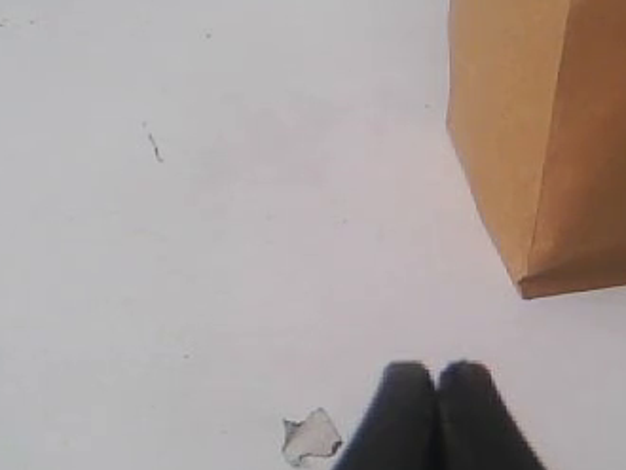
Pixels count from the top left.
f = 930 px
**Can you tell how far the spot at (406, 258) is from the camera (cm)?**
~41.6 centimetres

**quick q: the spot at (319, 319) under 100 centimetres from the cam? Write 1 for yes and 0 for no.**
1

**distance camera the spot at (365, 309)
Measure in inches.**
~15.4 inches

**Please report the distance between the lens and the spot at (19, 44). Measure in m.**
~0.599 metres

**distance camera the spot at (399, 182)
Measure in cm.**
~46.3 centimetres

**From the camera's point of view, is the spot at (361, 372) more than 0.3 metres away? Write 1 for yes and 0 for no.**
1

